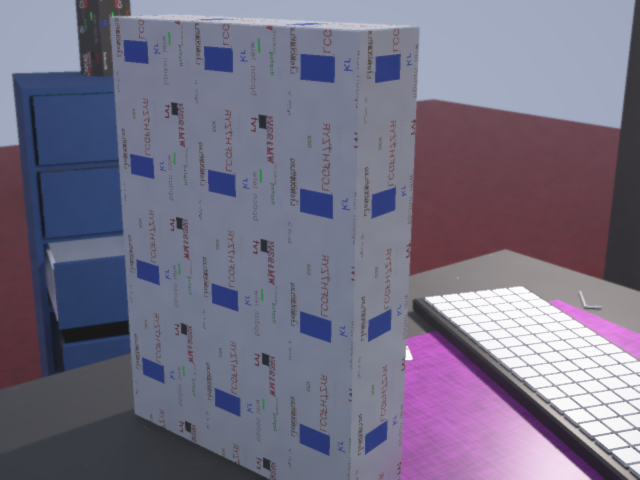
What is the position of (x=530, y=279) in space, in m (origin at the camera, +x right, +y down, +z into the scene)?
(0.239, 0.045, 0.961)

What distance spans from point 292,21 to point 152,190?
0.151 metres

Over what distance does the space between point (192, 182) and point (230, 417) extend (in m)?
0.164

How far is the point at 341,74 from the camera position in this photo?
1.498 ft

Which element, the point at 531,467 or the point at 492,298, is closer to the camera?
the point at 531,467

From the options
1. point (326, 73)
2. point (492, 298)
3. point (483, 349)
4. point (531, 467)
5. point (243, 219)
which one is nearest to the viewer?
point (326, 73)

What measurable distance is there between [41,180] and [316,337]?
1220 millimetres

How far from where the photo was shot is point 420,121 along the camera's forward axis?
5770mm

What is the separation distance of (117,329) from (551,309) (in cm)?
123.8

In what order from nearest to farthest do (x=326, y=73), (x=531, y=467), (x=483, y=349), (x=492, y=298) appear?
(x=326, y=73) → (x=531, y=467) → (x=483, y=349) → (x=492, y=298)

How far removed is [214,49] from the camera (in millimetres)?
512

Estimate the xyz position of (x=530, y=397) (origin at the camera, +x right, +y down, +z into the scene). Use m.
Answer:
(0.165, 0.123, 0.661)

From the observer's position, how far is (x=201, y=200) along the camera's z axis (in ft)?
1.806

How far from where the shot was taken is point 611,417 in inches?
24.67

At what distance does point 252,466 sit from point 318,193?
20.9 centimetres

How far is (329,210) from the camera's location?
0.484m

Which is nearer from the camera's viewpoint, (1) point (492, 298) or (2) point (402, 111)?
(2) point (402, 111)

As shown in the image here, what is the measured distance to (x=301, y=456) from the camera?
0.546 meters

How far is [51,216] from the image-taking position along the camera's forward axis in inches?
64.04

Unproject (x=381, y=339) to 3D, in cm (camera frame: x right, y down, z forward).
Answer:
(3.8, 6.1, 52.0)

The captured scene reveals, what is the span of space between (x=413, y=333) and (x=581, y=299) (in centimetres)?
20.8

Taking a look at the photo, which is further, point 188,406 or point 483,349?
point 483,349

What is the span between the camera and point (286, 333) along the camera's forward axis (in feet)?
1.735
